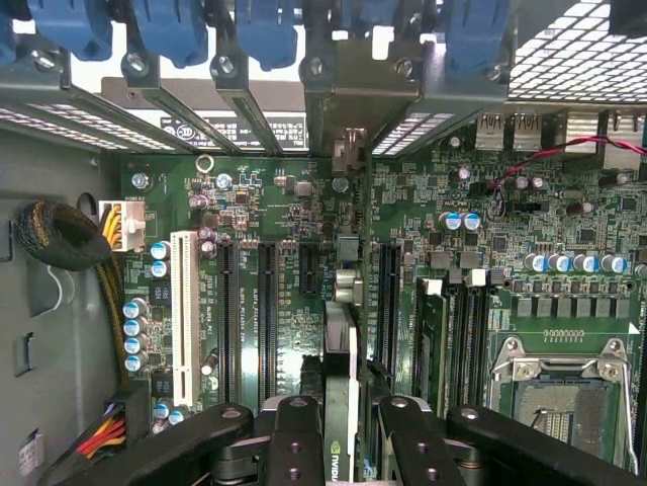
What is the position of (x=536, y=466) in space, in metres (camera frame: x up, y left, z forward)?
(-0.045, -0.044, 0.082)

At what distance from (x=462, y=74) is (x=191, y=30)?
5.8 cm

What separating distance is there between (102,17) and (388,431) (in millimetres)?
109

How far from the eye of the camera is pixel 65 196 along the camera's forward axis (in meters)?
0.17

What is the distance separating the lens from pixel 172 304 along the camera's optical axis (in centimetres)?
19.2

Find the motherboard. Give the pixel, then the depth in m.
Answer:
[566, 204], 0.204 m

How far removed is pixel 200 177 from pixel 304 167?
0.171ft

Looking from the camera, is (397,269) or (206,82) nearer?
(206,82)

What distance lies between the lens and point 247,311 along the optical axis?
0.672ft

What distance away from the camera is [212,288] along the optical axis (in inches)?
7.98

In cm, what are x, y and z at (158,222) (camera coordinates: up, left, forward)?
(1.3, 8.3, 20.0)

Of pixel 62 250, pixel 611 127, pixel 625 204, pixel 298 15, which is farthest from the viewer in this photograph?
pixel 625 204

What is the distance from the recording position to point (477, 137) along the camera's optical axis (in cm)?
18.5

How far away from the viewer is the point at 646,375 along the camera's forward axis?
21.2 cm

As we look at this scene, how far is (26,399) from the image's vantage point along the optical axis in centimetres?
14.7

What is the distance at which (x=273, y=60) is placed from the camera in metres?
0.08

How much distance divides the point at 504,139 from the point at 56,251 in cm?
19.5

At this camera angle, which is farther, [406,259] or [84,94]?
[406,259]
